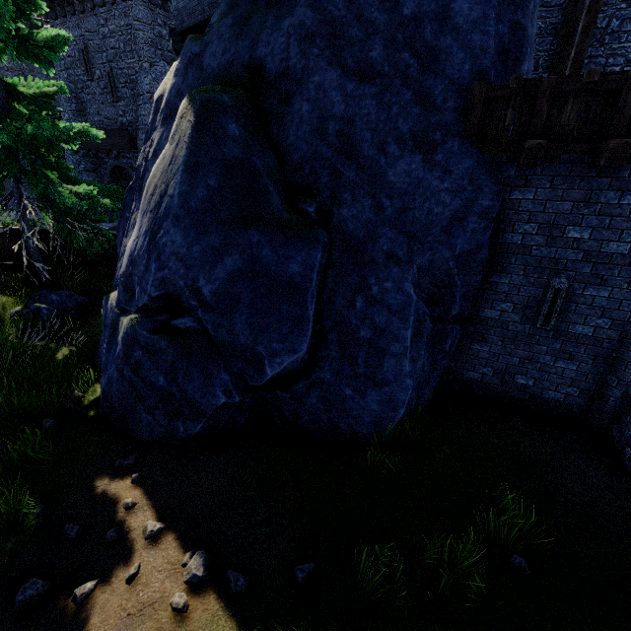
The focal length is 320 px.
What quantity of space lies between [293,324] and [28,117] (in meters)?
9.93

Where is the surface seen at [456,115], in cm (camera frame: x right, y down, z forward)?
(239, -338, 534)

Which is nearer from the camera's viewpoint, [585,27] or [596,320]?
[596,320]

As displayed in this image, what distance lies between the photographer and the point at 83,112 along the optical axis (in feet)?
78.2

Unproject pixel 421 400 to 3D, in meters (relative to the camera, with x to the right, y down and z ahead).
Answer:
(2.10, 1.69, 6.25)

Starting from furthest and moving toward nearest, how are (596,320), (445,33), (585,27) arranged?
(585,27), (596,320), (445,33)

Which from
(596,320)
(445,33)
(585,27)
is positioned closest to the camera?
(445,33)

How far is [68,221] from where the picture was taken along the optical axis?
9.59 metres

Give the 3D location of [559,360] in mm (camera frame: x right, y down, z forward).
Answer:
(4722, 868, 6105)

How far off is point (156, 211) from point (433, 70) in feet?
17.6

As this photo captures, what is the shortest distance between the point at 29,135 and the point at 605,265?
1328cm

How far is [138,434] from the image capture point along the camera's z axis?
235 inches

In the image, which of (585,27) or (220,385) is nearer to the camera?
(220,385)

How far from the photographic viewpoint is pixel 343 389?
573 centimetres

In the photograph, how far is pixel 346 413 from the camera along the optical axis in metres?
5.76

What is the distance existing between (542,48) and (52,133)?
14.0 metres

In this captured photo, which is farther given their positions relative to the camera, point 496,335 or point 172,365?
point 496,335

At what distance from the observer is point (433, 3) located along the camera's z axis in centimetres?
521

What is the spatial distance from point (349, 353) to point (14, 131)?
1041 cm

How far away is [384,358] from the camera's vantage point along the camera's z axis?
5.67 m

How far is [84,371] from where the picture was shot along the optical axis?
7891mm

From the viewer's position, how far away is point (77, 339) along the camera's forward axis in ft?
29.9

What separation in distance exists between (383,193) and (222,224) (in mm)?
2812
